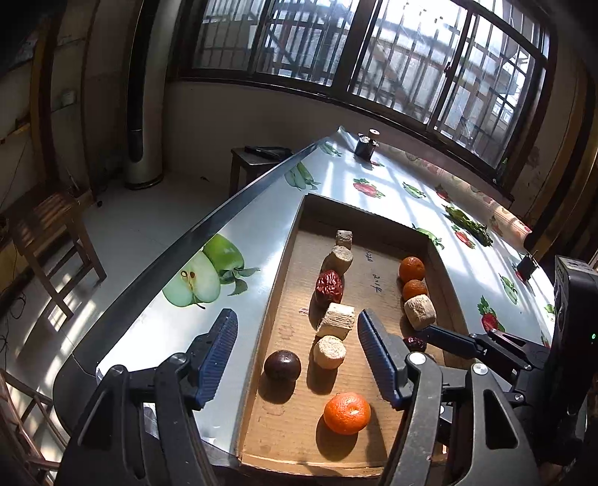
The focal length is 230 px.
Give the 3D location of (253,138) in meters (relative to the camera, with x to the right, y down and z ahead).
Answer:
(-0.299, -0.754, 1.386)

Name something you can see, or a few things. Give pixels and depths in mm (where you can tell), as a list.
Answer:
- dark plum (282,365): 147 mm
- low stool (258,157): 1148 mm
- wooden chair (49,239)
- shallow cardboard tray (284,262)
- table (392,180): 570 mm

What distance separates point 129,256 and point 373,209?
126.0 centimetres

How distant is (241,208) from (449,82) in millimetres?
1523

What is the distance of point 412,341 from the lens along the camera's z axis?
0.19m

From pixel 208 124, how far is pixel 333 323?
5.558 ft

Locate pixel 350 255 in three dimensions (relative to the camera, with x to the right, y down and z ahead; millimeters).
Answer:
(54, 3, 235)

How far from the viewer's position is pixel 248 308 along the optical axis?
19.7cm

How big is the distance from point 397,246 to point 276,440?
0.29 m

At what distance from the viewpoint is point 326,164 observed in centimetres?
50.4

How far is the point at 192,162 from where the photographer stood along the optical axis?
5.291 feet

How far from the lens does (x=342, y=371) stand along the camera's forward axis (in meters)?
0.17

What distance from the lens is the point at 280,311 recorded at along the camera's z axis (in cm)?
20.1

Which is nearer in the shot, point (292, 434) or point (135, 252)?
point (292, 434)

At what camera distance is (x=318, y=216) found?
1.023 feet

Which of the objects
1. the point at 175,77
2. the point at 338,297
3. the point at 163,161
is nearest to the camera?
the point at 338,297

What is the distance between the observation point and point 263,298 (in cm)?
20.9

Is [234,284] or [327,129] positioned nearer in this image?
[234,284]
